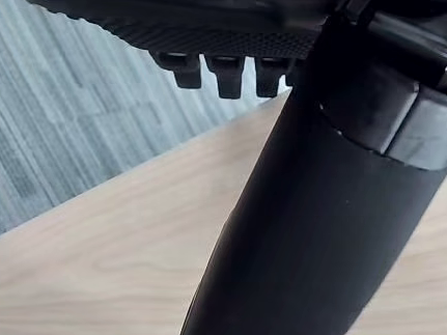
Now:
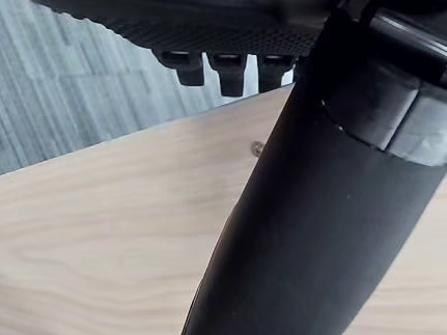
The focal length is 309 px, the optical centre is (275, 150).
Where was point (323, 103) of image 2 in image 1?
on the gripper
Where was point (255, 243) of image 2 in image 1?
on the gripper
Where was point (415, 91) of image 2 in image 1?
on the gripper
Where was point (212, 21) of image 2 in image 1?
on the gripper
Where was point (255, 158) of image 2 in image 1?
hidden
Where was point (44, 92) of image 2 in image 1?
[65, 134]
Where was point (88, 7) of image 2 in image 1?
on the gripper
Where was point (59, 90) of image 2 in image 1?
[79, 131]
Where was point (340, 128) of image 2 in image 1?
on the gripper
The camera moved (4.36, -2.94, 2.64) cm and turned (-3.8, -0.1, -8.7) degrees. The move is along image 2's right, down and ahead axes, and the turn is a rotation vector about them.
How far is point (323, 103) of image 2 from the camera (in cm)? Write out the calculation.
Match in image 1: it moves with the camera, so can't triangulate
Depth ≈ 4.6 cm
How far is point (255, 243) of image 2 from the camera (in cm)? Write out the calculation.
Match in image 1: it moves with the camera, so can't triangulate
Depth ≈ 5.0 cm
